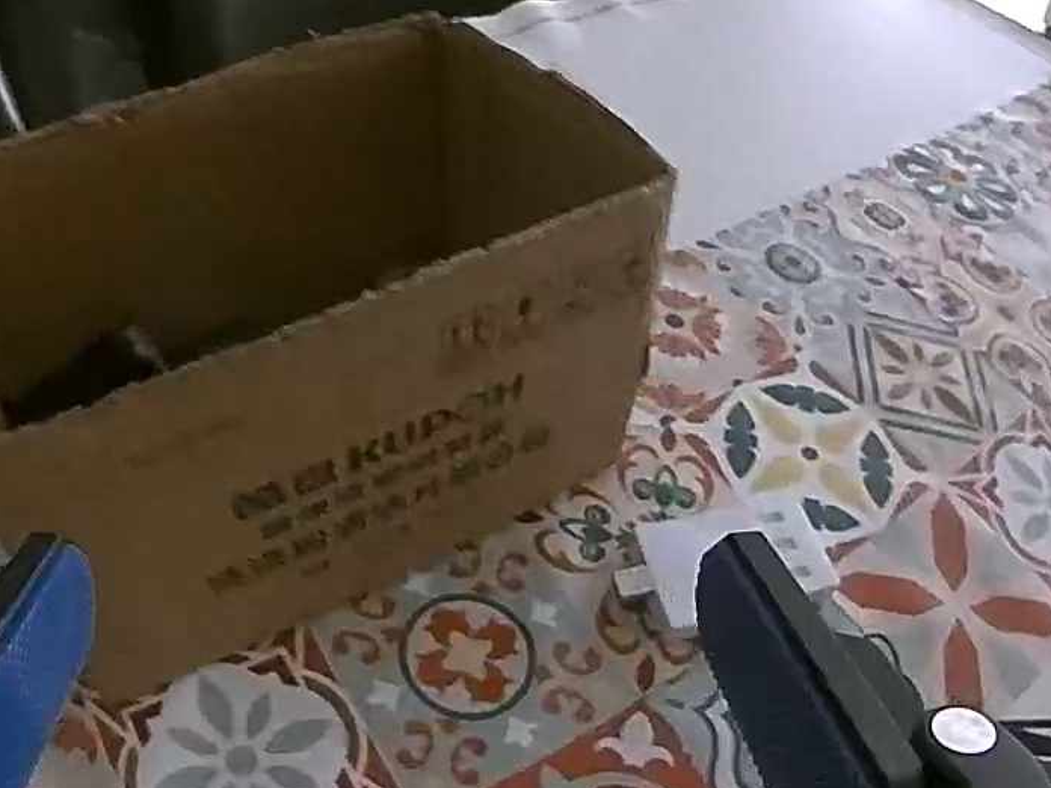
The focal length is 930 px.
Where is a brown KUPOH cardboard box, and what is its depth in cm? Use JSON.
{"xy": [467, 326], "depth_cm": 27.0}
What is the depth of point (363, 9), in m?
0.82
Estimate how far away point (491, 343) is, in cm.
28.1
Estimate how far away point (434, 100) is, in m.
0.40
